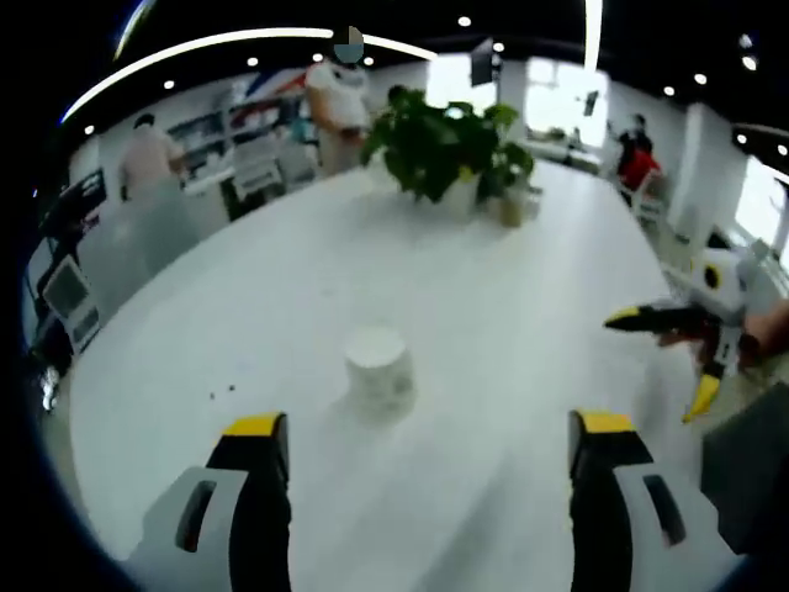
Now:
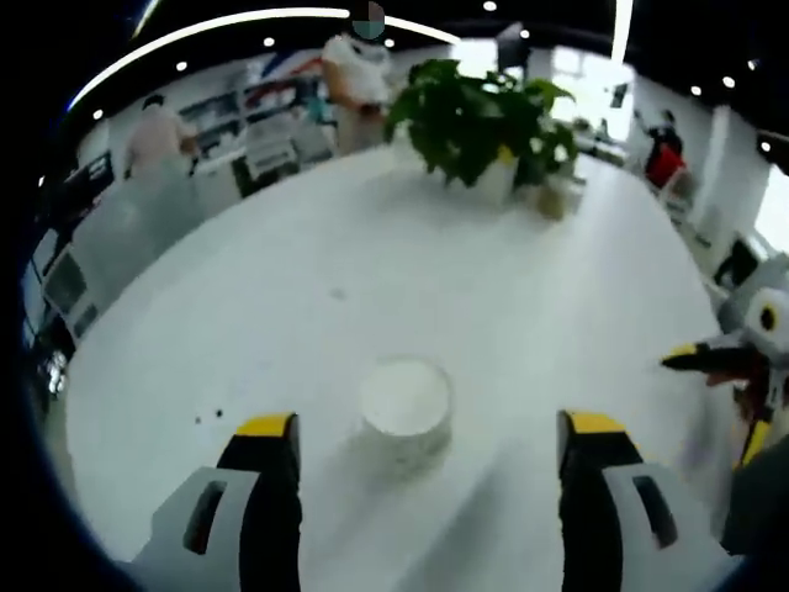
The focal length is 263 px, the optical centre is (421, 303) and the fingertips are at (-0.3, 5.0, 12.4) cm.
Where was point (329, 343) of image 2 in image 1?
[320, 336]
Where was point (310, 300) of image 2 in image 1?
[303, 303]
